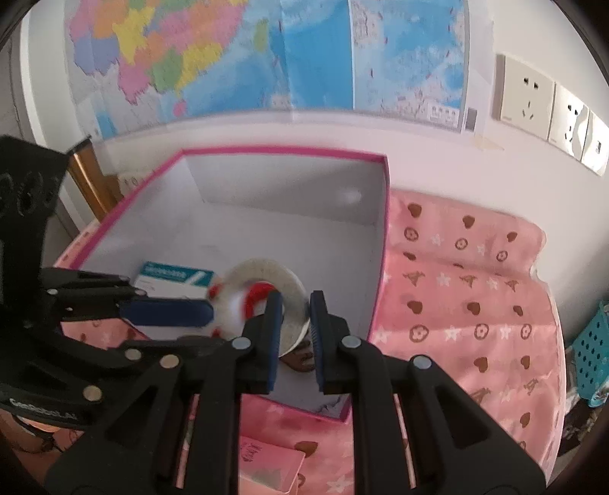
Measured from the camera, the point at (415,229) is 275 mm away.
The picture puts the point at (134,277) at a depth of 262 mm.
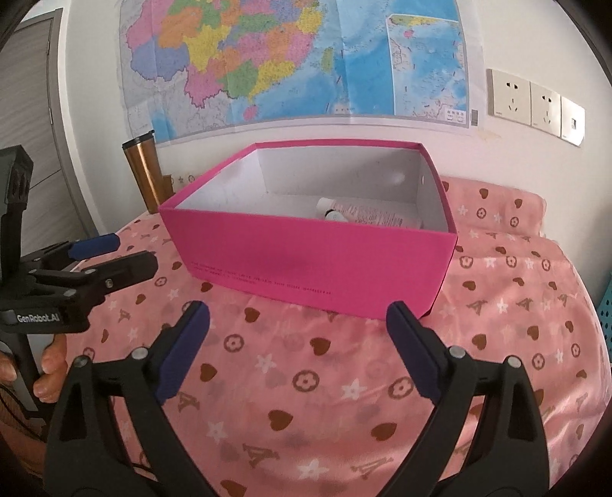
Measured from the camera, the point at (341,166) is 371 mm away.
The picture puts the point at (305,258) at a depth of 191 mm.
